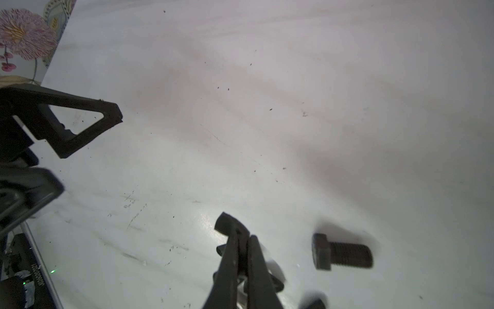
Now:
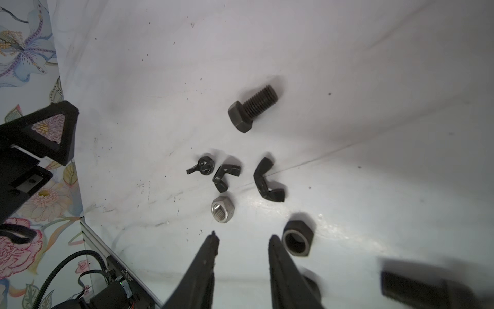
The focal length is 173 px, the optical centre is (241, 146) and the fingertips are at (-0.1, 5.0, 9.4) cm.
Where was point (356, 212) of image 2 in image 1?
out of view
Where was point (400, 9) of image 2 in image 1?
out of view
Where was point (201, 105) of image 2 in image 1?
[268, 189]
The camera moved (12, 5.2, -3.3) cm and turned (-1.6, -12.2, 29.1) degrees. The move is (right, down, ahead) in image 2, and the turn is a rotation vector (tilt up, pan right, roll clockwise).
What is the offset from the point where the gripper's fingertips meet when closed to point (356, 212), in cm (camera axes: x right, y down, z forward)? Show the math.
In image 1: out of view, so can't triangulate
Estimated depth ≈ 12.7 cm
Right of the camera ≈ 8.5 cm
Down from the camera ≈ 4.5 cm
From the fingertips = (right, down, depth) - fingertips = (8.5, 4.5, 12.7) - (-0.1, 5.0, 9.4) = (8.6, -0.5, 3.3) cm
If I closed now, would that point be between the fingertips? no
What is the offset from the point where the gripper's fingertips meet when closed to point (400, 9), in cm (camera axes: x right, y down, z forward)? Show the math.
In image 1: out of view, so can't triangulate
Estimated depth ≈ 9.8 cm
Right of the camera ≈ 9.1 cm
Down from the camera ≈ -7.3 cm
From the fingertips = (right, down, depth) - fingertips = (9.1, -7.3, 9.8) - (-0.1, 5.0, 9.4) = (9.2, -12.3, 0.4) cm
If I closed now, would that point be between the fingertips? no
